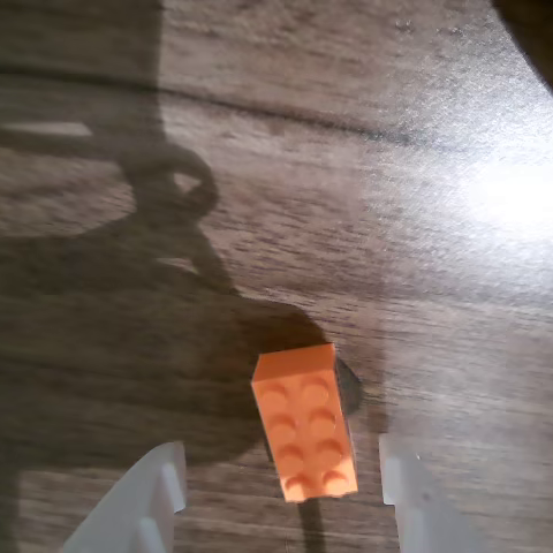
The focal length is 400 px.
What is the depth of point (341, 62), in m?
0.08
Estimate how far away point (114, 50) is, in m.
0.08
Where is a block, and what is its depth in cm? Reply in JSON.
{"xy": [295, 383], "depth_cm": 8.7}
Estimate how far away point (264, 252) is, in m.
0.10
